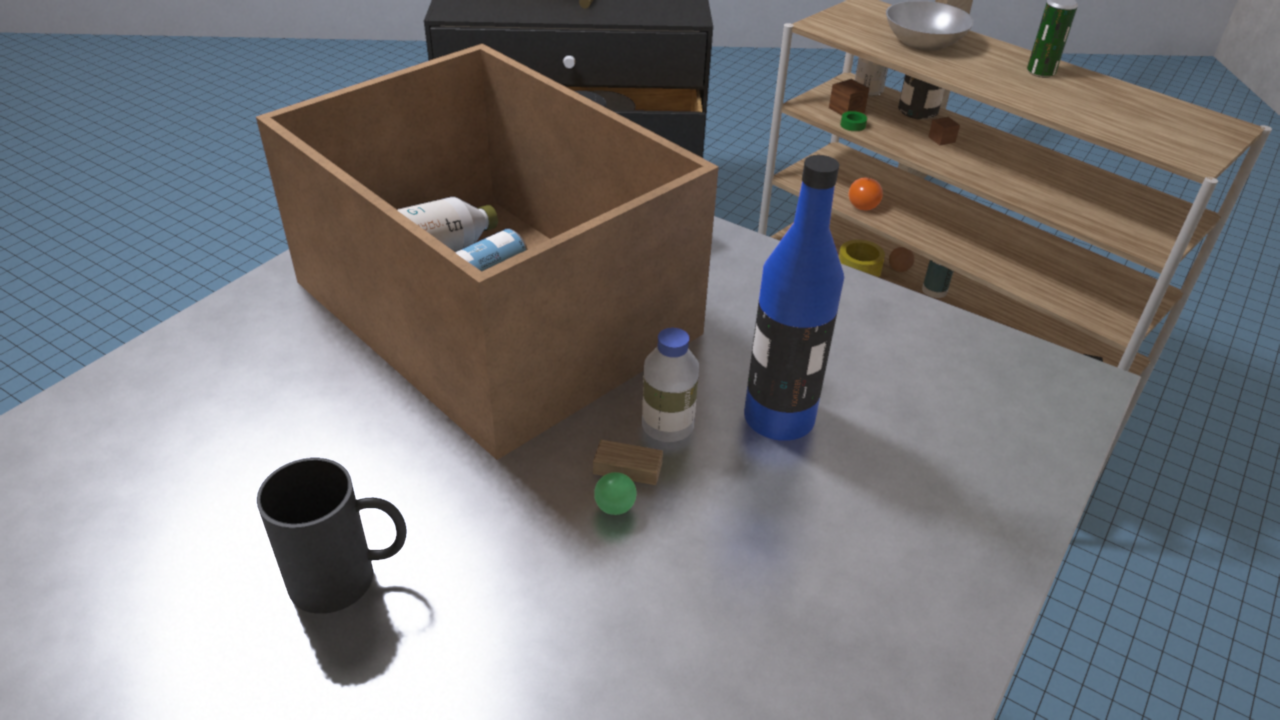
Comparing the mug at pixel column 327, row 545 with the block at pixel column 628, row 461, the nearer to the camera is the mug.
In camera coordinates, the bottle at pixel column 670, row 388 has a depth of ninety-five centimetres.
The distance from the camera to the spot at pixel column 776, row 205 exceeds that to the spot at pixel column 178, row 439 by two hundred twelve centimetres.
